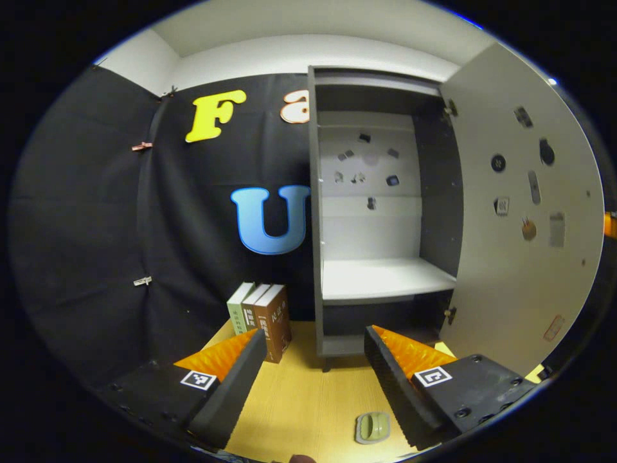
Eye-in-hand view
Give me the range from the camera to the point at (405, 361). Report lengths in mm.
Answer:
84
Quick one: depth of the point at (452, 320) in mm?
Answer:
386
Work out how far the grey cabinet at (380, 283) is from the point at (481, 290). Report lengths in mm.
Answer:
256
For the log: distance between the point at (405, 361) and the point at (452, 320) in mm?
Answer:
471
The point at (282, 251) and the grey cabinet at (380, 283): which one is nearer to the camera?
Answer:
grey cabinet at (380, 283)
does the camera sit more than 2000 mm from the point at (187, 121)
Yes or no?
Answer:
no
